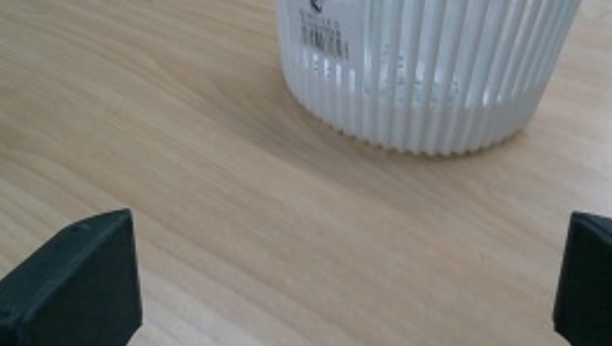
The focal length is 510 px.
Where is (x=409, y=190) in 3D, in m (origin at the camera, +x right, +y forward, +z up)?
(0.048, 0.237, -0.008)

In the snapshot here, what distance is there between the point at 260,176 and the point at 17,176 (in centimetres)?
12.3

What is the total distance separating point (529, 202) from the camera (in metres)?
0.23

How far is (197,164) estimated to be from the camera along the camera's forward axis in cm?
25.5

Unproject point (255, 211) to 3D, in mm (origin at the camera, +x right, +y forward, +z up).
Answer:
(-23, 229, -18)

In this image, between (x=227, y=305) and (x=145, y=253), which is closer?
(x=227, y=305)

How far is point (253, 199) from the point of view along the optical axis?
0.771ft

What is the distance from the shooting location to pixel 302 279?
0.651 ft

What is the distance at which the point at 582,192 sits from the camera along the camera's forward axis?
0.23m

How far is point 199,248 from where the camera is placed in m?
0.21

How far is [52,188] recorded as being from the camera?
245mm

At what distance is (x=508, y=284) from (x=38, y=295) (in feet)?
0.57

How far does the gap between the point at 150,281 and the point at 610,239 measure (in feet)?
0.54

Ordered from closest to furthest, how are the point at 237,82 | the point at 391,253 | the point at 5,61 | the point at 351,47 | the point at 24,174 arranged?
the point at 391,253 < the point at 351,47 < the point at 24,174 < the point at 237,82 < the point at 5,61

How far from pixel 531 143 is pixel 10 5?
1.352 ft

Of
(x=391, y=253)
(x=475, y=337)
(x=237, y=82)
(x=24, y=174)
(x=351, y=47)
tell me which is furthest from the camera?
(x=237, y=82)

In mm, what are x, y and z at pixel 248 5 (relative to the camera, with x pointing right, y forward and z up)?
(-45, 405, 129)

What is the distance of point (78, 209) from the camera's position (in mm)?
234

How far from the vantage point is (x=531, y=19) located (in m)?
0.21

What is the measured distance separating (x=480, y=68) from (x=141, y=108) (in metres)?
0.19

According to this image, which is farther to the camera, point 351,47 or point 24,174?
point 24,174

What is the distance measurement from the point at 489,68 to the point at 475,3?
0.03 m

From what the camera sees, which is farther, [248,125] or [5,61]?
[5,61]
